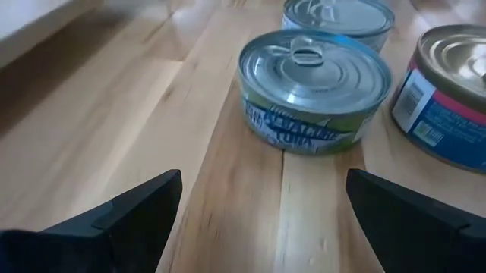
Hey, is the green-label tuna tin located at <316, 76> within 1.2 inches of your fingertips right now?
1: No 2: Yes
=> 1
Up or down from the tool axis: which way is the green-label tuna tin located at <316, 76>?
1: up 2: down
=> 1
